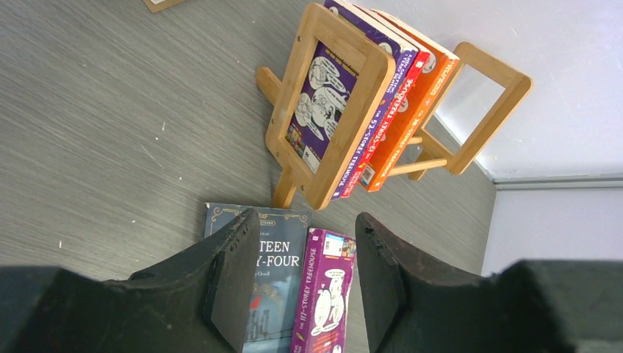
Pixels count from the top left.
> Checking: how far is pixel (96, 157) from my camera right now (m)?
Approximately 0.349 m.
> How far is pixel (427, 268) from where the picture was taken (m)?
About 0.078 m from the camera.
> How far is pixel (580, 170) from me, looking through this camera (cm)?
About 78.7 cm.
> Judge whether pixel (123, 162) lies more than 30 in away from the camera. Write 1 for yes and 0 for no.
0
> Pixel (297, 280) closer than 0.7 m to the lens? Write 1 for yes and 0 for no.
1
